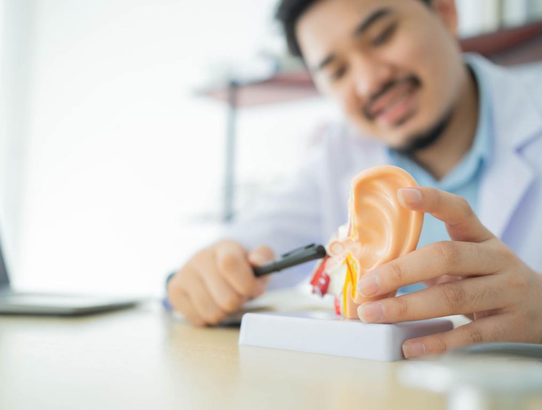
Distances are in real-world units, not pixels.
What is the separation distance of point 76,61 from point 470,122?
2371 millimetres

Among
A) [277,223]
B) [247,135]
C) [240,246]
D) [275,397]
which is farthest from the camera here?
[247,135]

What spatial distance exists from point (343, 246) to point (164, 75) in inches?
97.8

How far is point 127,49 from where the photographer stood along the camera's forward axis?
2771mm

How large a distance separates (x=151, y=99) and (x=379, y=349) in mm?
2568

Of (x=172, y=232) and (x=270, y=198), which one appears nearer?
(x=270, y=198)

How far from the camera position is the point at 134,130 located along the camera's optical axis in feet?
8.95

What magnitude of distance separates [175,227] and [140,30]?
46.6 inches

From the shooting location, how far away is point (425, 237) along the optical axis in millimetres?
1130

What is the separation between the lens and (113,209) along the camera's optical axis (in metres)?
2.69

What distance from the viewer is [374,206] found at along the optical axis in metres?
0.45

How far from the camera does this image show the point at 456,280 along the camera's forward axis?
470 millimetres

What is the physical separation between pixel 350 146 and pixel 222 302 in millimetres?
872

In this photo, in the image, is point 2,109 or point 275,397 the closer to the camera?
point 275,397

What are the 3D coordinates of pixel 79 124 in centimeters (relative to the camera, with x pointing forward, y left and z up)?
(278, 114, 48)

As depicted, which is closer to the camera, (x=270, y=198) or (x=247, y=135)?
(x=270, y=198)

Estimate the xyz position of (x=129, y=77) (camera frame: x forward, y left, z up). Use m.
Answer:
(2.77, 0.84, 0.75)

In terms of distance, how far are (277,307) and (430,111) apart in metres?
0.73

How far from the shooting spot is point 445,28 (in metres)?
1.27

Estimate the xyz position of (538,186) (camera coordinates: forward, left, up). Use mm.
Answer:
(1005, -575, 41)

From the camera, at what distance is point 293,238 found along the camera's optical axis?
1.25 meters

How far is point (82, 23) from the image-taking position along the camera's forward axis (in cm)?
282

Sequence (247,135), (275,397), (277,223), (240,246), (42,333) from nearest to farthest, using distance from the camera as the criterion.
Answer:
1. (275,397)
2. (42,333)
3. (240,246)
4. (277,223)
5. (247,135)
